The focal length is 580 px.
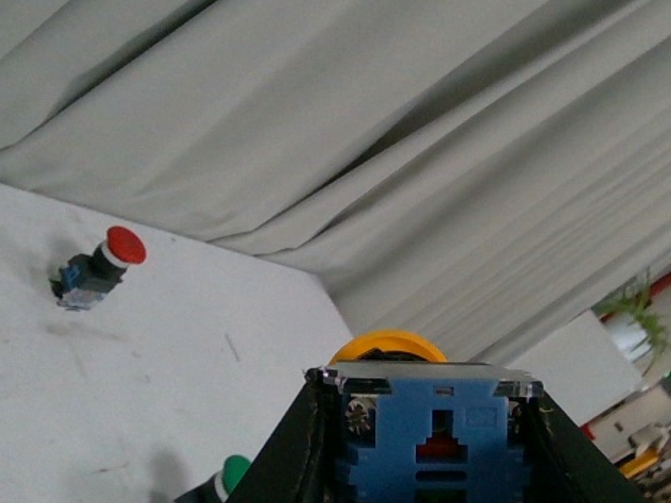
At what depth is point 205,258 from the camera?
74.8 centimetres

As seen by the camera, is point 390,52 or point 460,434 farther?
point 390,52

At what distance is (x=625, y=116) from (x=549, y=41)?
0.288 meters

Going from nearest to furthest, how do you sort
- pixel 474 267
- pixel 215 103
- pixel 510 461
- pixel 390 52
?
1. pixel 510 461
2. pixel 215 103
3. pixel 390 52
4. pixel 474 267

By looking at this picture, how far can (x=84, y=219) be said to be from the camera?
590 mm

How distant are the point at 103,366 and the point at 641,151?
1.017 m

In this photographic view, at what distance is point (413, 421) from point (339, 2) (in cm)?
48.1

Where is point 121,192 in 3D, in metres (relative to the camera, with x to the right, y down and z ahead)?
(-0.217, -0.060, 0.596)

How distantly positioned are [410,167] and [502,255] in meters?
0.412

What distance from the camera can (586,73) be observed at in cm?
76.4

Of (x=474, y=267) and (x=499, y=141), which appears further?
(x=474, y=267)

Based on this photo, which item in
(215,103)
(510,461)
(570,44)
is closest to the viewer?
(510,461)

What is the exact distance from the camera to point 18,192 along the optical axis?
53.4cm

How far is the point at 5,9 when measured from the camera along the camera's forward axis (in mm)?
353

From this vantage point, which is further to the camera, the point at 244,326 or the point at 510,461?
the point at 244,326

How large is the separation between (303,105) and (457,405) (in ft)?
1.812

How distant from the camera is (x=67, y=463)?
1.303 ft

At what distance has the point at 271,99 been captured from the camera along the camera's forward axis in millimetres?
578

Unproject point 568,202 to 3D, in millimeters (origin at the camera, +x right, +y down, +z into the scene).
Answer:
(450, -95, 1093)

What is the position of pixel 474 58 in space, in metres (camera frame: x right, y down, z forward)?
(0.166, -0.229, 0.682)

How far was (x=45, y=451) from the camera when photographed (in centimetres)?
39.0

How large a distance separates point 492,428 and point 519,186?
3.111ft

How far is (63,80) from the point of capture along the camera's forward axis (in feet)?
1.424
